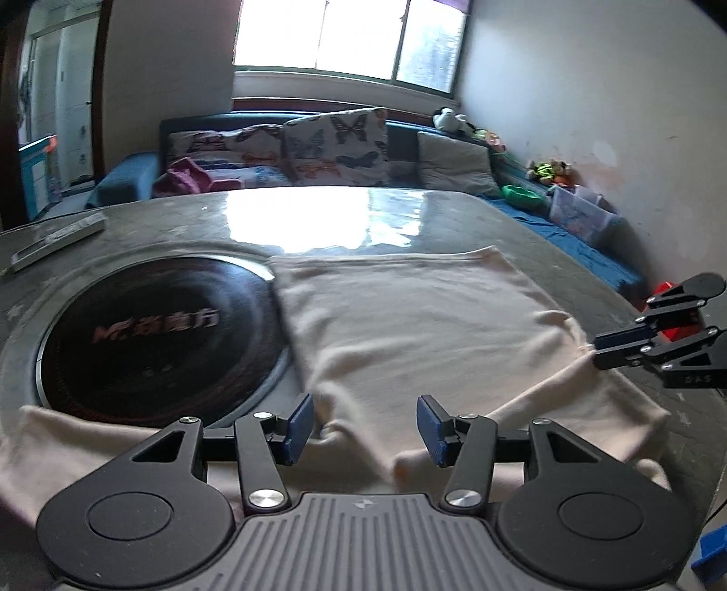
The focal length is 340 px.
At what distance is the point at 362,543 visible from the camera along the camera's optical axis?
0.153 feet

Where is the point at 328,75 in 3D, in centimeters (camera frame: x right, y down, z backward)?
(-30.4, -200.0, -224.3)

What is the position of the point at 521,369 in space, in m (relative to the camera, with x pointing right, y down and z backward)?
(0.129, 0.042, -0.257)

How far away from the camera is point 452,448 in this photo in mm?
100

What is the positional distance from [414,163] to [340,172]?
23.59 inches

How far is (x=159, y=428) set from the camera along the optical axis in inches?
7.00

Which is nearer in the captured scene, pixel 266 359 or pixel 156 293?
pixel 266 359

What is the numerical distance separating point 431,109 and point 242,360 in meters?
3.194

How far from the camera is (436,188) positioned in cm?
201.1

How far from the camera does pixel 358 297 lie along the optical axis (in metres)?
0.303

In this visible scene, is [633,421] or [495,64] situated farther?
[495,64]

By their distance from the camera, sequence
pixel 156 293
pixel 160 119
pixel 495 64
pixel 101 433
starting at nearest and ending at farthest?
pixel 101 433 < pixel 156 293 < pixel 160 119 < pixel 495 64

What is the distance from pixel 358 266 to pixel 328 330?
4.25 inches

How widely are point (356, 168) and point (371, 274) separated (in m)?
1.695

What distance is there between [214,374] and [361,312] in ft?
0.425

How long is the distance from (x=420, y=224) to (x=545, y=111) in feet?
7.900

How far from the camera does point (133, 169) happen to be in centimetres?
107.0

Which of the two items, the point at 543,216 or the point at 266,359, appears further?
the point at 543,216

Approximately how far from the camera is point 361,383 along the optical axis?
0.222 m

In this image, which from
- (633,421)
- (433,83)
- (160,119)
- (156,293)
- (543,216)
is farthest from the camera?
(433,83)

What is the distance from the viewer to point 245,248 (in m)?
0.368

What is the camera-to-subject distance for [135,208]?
0.435m

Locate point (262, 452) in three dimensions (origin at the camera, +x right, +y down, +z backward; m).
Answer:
(-0.028, 0.036, -0.083)
